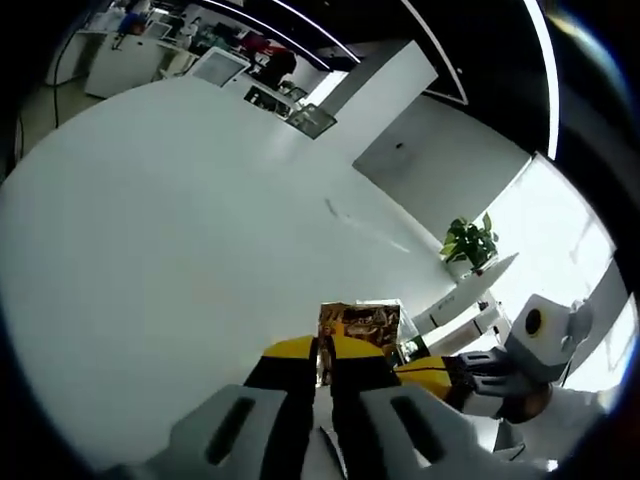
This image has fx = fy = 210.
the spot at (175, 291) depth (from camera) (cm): 10
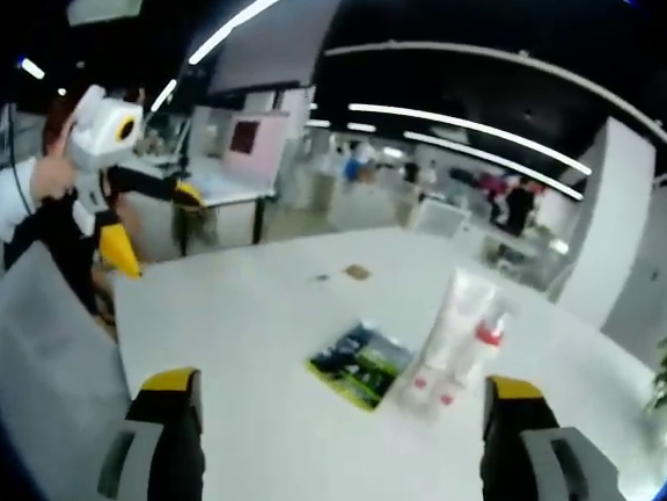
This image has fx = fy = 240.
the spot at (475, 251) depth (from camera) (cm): 211
